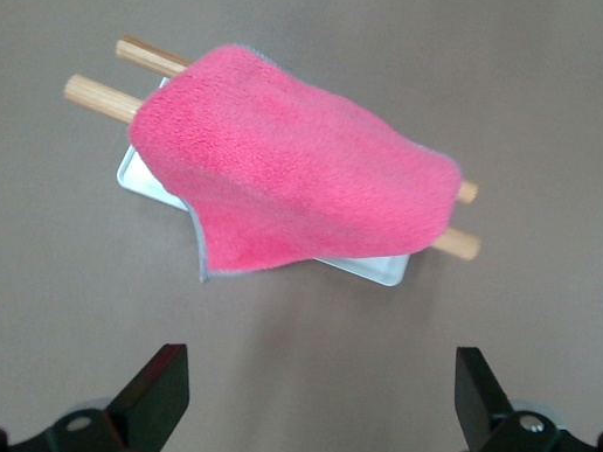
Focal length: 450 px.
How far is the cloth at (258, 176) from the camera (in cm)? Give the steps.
Actual size ≈ 16.0 cm
Opposite edges: (136, 114), (406, 252)
Size in pixels = √((406 − 136)² + (252 − 114)²) = 303 px
Distance from the camera = focal length × actual size ÷ size in pixels = 450 × 16.0 ÷ 303 = 23.8 cm
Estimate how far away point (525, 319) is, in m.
0.40
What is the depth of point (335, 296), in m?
0.37
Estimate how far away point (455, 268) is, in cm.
39.1
